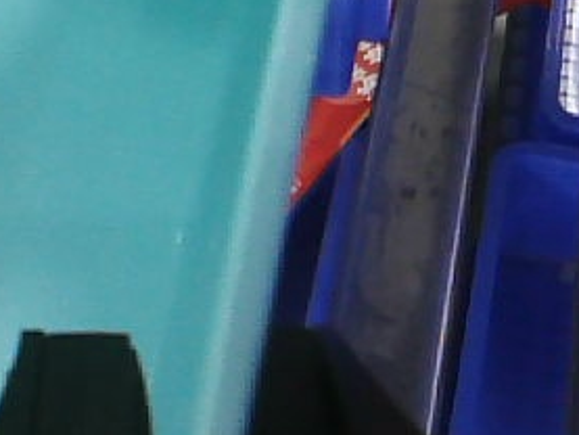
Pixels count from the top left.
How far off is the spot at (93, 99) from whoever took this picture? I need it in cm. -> 20.6 centimeters.
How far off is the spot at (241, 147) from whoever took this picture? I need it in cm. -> 20.6 centimeters.
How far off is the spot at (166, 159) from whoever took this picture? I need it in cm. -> 20.8 centimeters.
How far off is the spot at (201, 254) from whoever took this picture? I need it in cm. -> 20.8 centimeters.
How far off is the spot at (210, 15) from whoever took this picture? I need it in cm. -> 20.9 centimeters.
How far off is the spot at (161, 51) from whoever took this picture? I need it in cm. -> 20.8 centimeters.
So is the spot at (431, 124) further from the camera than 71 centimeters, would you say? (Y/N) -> N.
